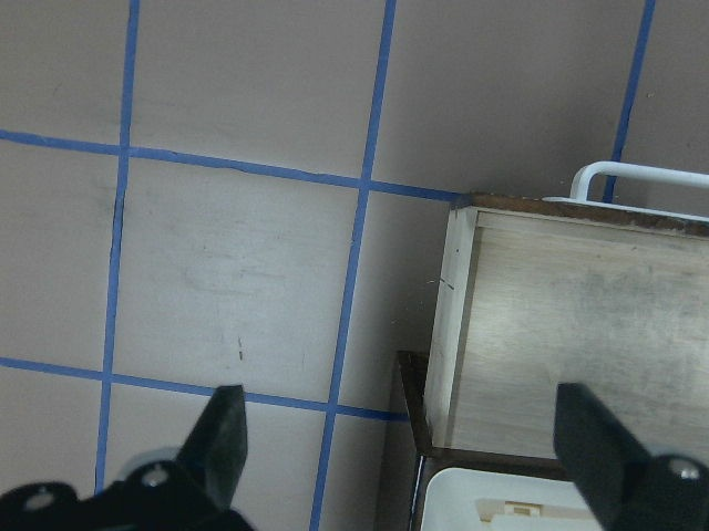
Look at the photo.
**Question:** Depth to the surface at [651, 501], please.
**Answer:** Around 8.8 centimetres.

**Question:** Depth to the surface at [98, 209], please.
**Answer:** Around 51.6 centimetres.

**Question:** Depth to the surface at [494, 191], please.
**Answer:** Around 51.1 centimetres.

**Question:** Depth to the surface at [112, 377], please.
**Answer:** Around 54.2 centimetres.

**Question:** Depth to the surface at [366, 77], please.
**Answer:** Around 49.6 centimetres.

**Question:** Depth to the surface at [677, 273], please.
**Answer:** Around 40.2 centimetres.

